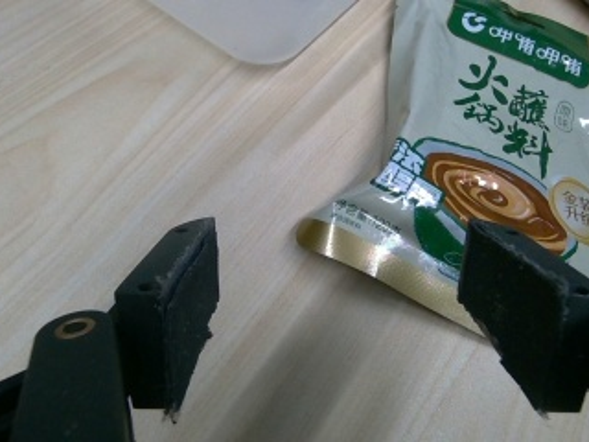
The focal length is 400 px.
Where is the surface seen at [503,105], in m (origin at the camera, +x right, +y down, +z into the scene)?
(0.092, -0.051, 0.173)

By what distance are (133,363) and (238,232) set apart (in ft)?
0.267

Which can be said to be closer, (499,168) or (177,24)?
(499,168)

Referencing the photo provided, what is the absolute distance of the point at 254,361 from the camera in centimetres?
12.9

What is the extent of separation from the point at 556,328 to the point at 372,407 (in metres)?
0.076

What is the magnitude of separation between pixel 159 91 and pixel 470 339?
156 mm

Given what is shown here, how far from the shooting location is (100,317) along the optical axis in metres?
0.068

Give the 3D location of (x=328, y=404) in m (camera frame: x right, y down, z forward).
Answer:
(0.011, 0.058, 0.126)

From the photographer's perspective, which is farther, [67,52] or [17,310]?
[67,52]

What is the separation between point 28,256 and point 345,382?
114 mm

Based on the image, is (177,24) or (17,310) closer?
(17,310)

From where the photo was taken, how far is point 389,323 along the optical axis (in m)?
0.137

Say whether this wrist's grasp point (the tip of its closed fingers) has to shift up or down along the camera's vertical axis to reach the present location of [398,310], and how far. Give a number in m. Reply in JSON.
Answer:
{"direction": "down", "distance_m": 0.024}

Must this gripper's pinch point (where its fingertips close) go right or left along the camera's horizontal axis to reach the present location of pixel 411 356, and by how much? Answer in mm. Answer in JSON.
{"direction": "right", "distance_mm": 27}

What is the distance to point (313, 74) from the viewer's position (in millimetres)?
181

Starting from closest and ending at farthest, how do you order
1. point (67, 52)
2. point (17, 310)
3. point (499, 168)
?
1. point (17, 310)
2. point (499, 168)
3. point (67, 52)

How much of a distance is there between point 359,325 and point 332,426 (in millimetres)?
33

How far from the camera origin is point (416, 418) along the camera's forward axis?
0.126 metres

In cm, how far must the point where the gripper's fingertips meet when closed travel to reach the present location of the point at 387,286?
3.9

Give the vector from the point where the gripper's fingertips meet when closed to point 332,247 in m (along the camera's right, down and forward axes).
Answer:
(0.000, 0.001, 0.020)

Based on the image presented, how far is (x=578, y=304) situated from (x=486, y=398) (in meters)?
0.082

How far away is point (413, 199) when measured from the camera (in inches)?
5.21

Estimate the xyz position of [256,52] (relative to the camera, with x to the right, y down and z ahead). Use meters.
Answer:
(-0.017, -0.075, 0.178)

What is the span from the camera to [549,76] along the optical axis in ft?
0.602

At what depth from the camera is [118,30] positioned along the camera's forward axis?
0.182m

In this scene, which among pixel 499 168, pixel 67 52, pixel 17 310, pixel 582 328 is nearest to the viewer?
pixel 582 328

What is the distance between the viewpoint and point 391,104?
167 millimetres
